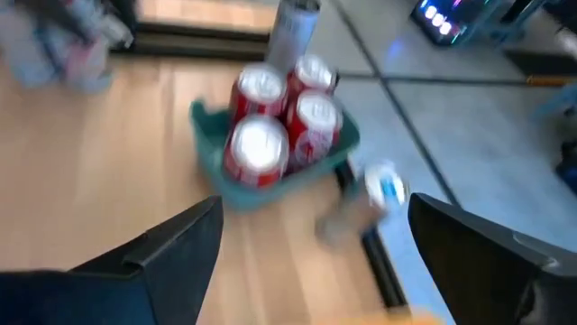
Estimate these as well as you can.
- So how far away from us is the point at [492, 66] in this picture? Measure in cm. Round it.
- 285 cm
- I'm trying to tell which is farther from the camera, the teal tray at [209, 122] or the point at [369, 153].
- the point at [369, 153]
- Estimate depth: the point at [405, 246]. Measure in cm. Round it.
- 142 cm
- how far is it the point at [431, 303] to the teal tray at [209, 122]
Measure in cm. Round it.
- 136 cm
- Which is farther from the spot the photo was taken from, the point at [552, 131] or the point at [431, 303]?
- the point at [552, 131]
- Estimate the camera's range to the point at [363, 116]. Measure in cm. Round it.
- 186 cm
